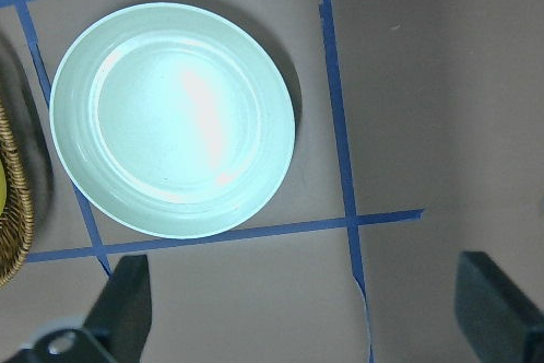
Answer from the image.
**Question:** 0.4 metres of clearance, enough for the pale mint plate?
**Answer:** yes

